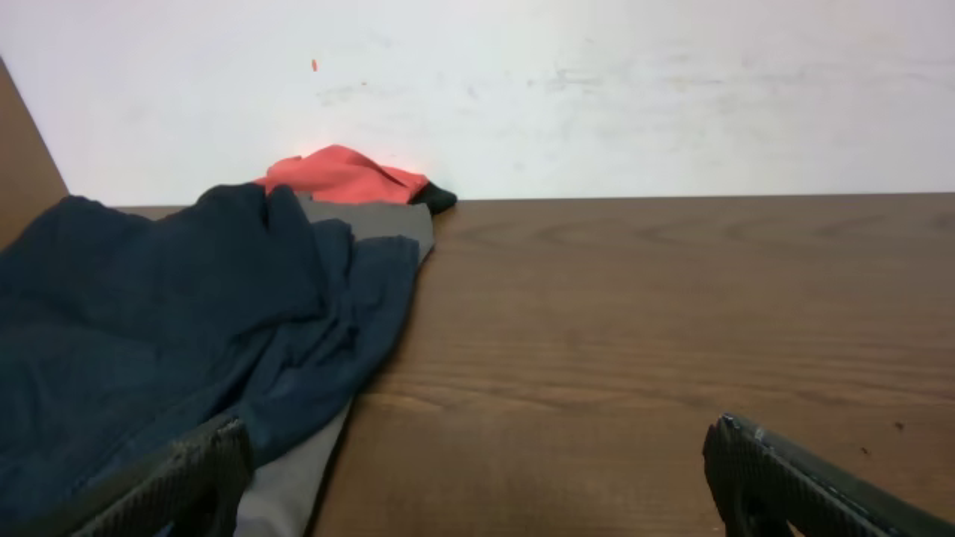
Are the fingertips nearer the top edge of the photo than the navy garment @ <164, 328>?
no
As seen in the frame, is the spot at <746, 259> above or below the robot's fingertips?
above
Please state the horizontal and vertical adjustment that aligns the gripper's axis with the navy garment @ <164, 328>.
0.209m to the left, then 0.103m down
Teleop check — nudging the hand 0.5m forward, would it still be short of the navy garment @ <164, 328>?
no
